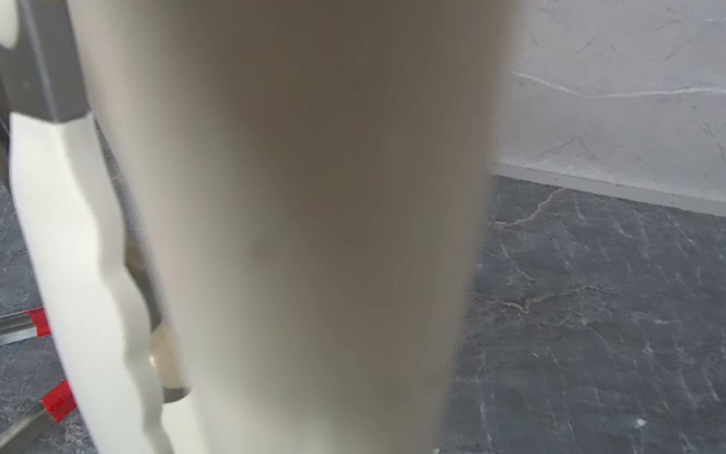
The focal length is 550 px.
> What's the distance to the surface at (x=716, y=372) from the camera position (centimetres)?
32.2 cm.
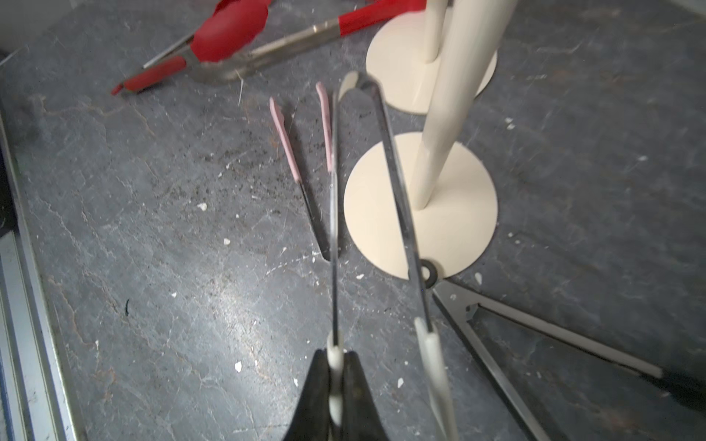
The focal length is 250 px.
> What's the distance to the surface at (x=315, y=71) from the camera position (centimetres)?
29.7 cm.
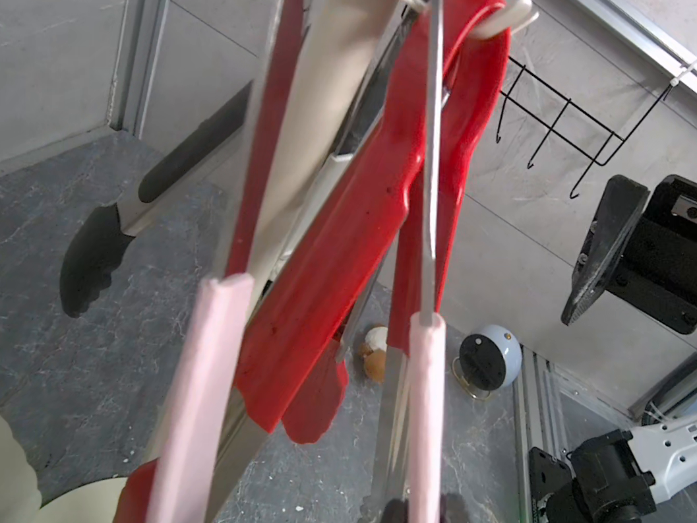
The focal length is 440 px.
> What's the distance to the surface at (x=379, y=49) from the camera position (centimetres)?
12.7 cm.
